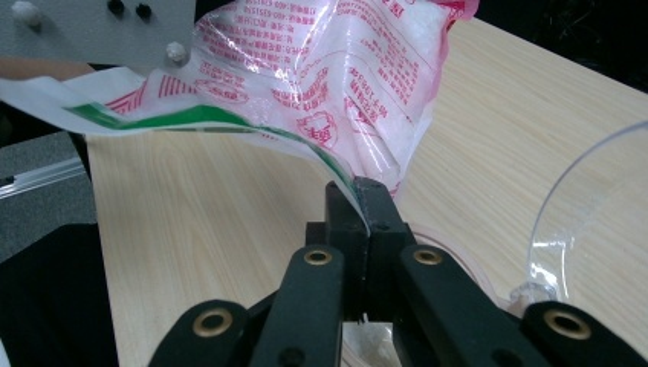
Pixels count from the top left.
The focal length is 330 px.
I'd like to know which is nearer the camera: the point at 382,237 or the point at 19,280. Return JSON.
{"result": "point at 382,237"}

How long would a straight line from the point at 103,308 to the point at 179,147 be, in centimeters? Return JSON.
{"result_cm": 18.2}

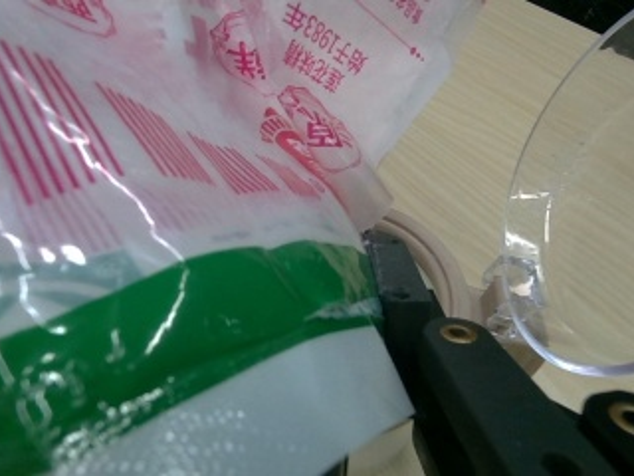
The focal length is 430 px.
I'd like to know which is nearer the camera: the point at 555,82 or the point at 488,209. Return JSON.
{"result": "point at 488,209"}

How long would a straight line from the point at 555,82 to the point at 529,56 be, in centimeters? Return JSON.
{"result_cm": 4.6}

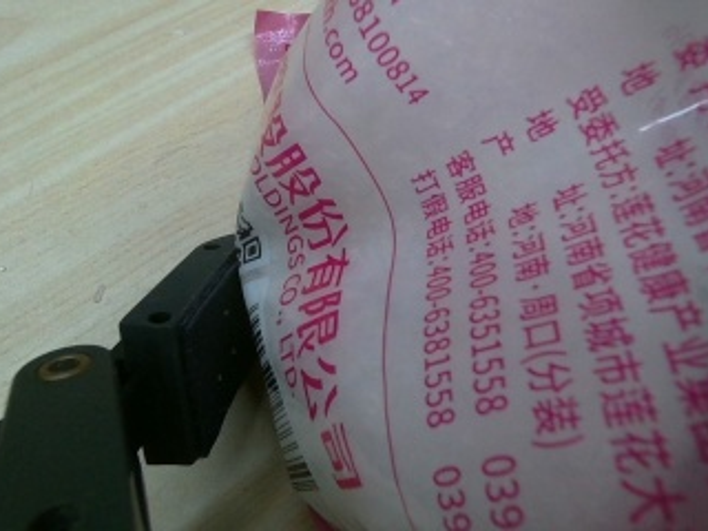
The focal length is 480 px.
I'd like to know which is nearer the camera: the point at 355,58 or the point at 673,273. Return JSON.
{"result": "point at 673,273"}

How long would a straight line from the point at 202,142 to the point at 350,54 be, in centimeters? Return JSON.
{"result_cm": 6.7}

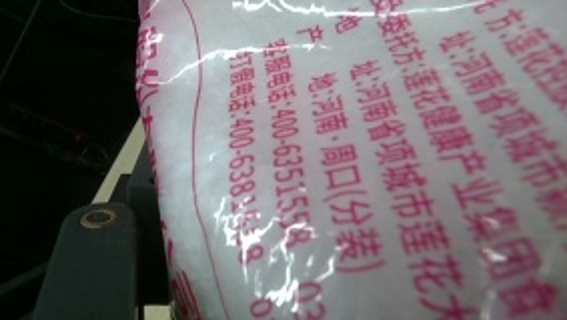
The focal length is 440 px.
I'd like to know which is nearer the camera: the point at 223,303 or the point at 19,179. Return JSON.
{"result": "point at 223,303"}

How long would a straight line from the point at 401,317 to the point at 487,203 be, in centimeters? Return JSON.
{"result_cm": 1.9}

